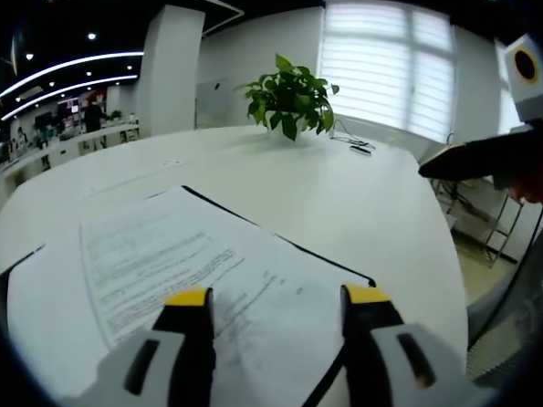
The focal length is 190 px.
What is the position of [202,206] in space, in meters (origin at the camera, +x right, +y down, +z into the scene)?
(-0.090, 0.004, 0.239)

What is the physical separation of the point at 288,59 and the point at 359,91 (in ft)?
3.535

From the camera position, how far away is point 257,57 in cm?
231.6

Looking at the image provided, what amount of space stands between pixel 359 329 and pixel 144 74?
320.2 centimetres

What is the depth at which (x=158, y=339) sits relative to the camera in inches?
1.93

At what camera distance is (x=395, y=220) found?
259mm

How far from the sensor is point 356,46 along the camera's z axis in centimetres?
154.4

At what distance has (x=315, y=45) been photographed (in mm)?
1805

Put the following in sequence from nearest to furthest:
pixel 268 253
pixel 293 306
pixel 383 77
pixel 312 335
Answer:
pixel 312 335 < pixel 293 306 < pixel 268 253 < pixel 383 77

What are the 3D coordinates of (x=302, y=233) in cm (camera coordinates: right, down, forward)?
(3.6, 3.5, 22.0)

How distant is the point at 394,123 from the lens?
1.679 metres

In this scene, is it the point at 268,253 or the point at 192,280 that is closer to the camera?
the point at 192,280

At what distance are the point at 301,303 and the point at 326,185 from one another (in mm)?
275

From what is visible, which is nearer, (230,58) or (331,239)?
(331,239)

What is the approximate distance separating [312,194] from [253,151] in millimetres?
316

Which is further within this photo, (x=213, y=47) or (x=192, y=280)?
(x=213, y=47)

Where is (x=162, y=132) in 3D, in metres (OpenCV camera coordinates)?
(-1.506, -0.965, 2.213)

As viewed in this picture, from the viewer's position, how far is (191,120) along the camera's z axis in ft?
8.368

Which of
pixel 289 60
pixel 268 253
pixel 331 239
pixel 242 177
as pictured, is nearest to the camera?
pixel 268 253

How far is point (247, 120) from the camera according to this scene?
2730 mm

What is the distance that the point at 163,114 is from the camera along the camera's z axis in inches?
83.20

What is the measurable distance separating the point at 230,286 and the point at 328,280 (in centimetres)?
7.9

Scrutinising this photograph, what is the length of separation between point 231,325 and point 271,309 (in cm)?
3.0
